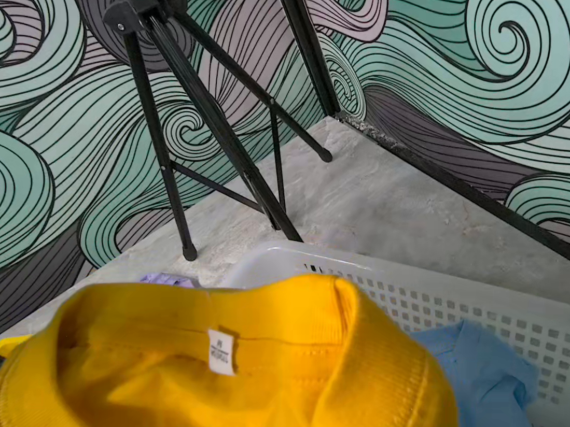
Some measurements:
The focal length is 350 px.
Q: From this vantage point, how far off is the point at x=527, y=211? I need it in cm.
A: 38.2
Q: Checking: how far is the point at x=244, y=360 from my camera right now? I need it in cm.
A: 16.4
Q: Work out how much farther the point at x=422, y=147 lies from the camera than the point at x=234, y=395 does. I need it in cm.
A: 37.0
Q: The point at x=235, y=32 closer than 40 centimeters to the lens? Answer yes or no.
A: No
Q: Is the point at x=84, y=280 less than 53 centimeters away from where the picture was taken? Answer yes or no.
A: No
Q: Depth estimate for the point at x=331, y=159, please. I need it in cm.
A: 61.2
